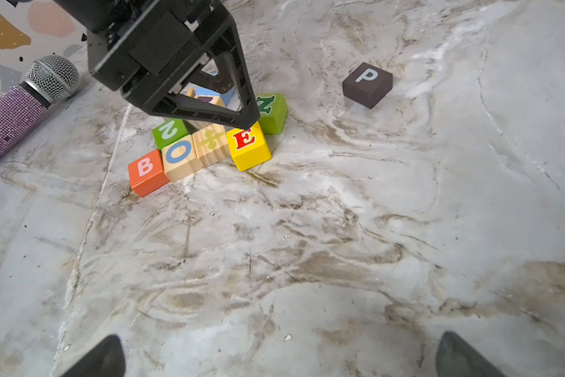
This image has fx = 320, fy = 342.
1. If the block at <367, 84> were removed, would the number of items to the left of the gripper, from the camera's view, go down?
No.
2. If the image is cropped to the columns between its right edge and the microphone at <13, 116>'s center, is the block at <367, 84>'s center inside the crop?
Yes.
3. After turning the picture upside down, would the cube at <248, 147> end up nearer the bottom edge than the block at <367, 84>?
No.
4. Suppose a calibration error shifted a marker from the cube at <248, 147> to the microphone at <13, 116>. In which direction is the shift, right or left?
Left.
